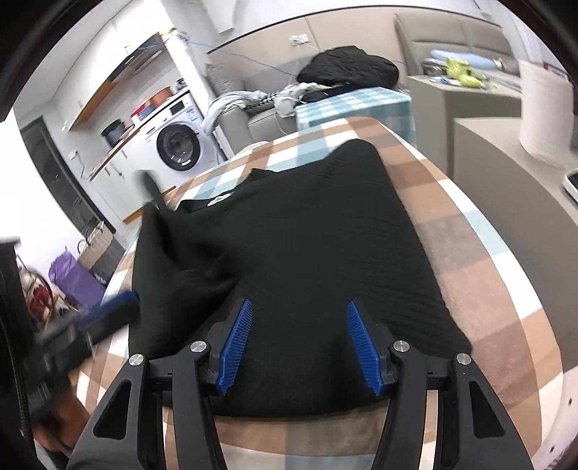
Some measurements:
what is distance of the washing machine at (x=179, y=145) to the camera 1825 mm.
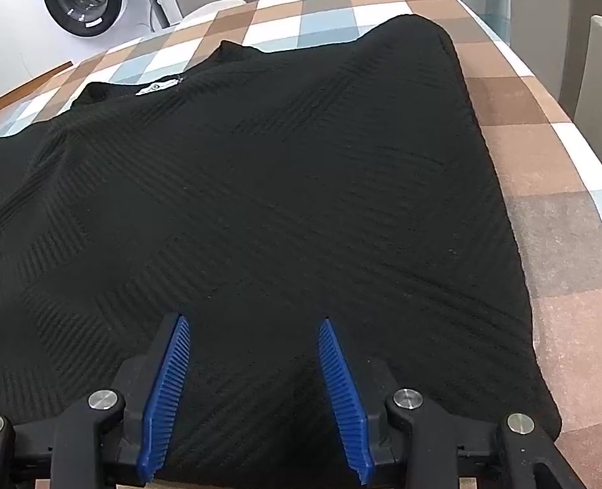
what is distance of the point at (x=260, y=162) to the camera 243 mm.
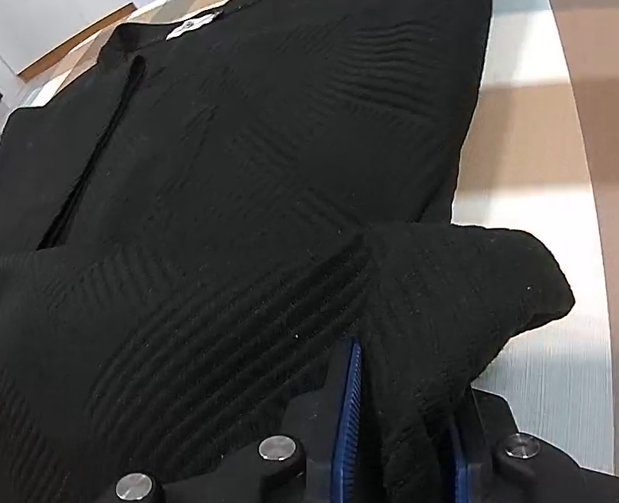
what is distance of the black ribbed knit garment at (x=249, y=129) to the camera 243 mm.
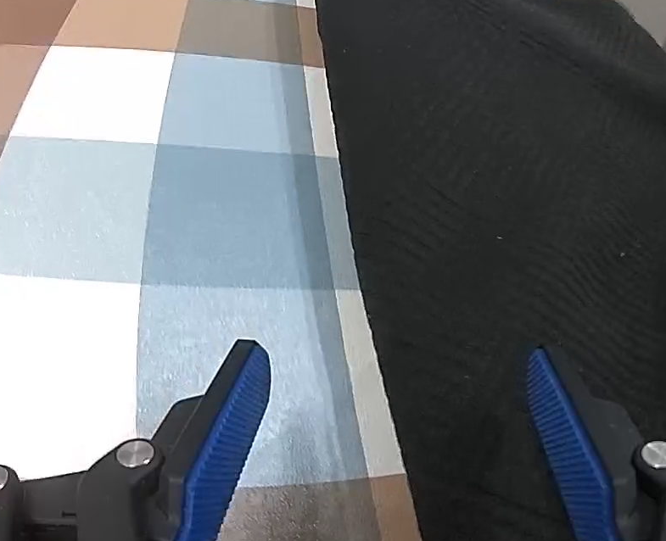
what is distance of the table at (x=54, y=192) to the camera 189 mm.
